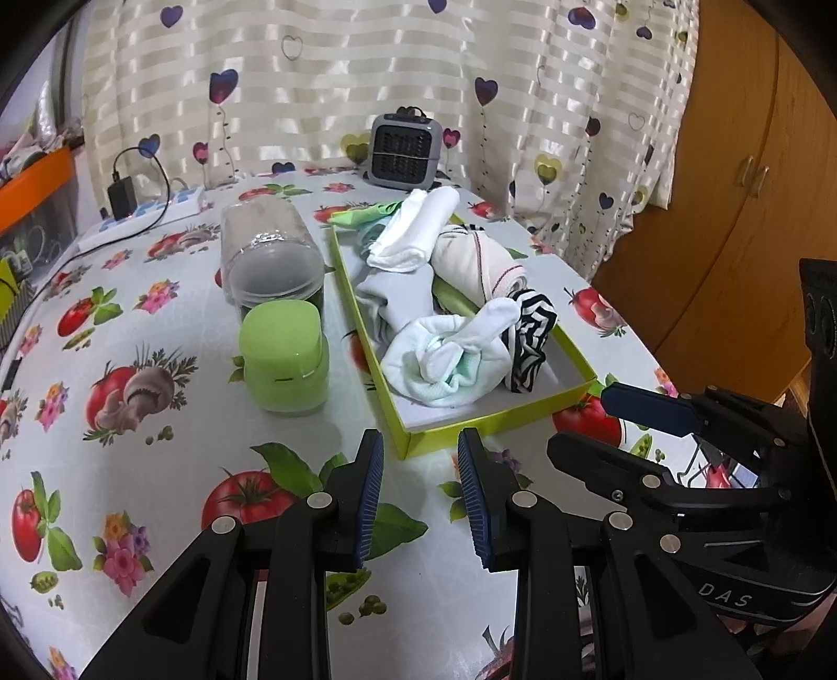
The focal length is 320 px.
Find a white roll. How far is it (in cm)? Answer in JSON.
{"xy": [414, 230], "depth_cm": 21.2}
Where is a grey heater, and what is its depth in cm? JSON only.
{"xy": [403, 152], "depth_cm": 44.9}
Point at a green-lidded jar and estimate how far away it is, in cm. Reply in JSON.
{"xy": [285, 361], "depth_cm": 15.7}
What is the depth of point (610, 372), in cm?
26.8
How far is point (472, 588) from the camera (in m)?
0.140
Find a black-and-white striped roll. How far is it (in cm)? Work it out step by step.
Position in the image: (534, 335)
Endpoints: (521, 393), (534, 289)
Size in pixels = √((534 - 521)² + (393 - 289)²) = 105 px
Actual size ≈ 7.6 cm
Depth = focal length · actual size / size in pixels = 320 · 7.6 / 105 = 23.2 cm
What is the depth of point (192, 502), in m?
0.144
